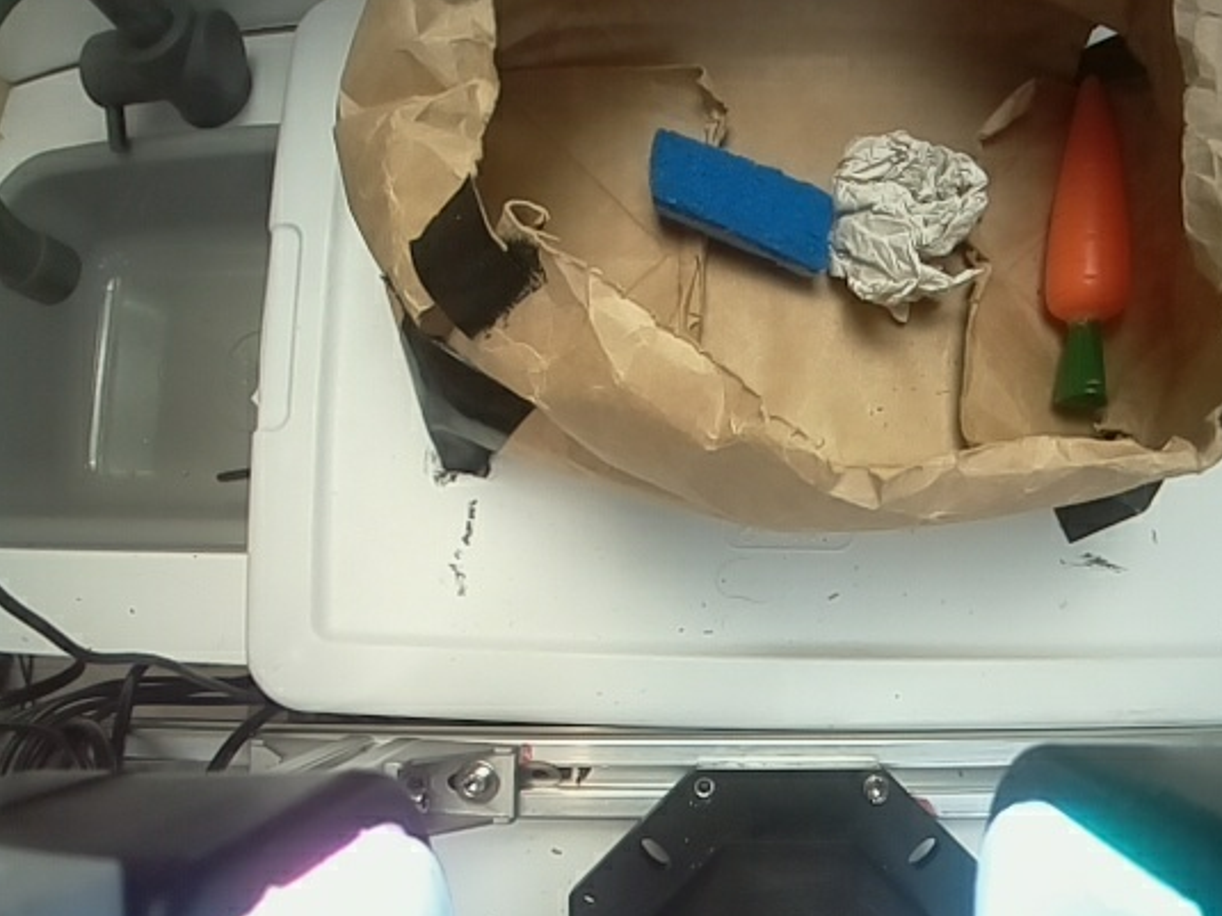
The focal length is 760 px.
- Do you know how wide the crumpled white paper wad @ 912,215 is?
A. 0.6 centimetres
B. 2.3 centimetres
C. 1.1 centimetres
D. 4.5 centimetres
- D
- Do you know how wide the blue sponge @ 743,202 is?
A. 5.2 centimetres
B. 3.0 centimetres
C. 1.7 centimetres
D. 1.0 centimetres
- B
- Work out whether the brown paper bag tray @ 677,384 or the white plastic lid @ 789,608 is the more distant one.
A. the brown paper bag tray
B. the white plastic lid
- B
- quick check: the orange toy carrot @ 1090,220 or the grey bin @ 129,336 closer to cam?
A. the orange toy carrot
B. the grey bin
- A
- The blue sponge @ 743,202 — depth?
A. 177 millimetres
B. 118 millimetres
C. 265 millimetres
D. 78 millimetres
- C
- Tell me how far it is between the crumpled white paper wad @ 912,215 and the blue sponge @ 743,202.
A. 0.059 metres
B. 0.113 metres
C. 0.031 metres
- A
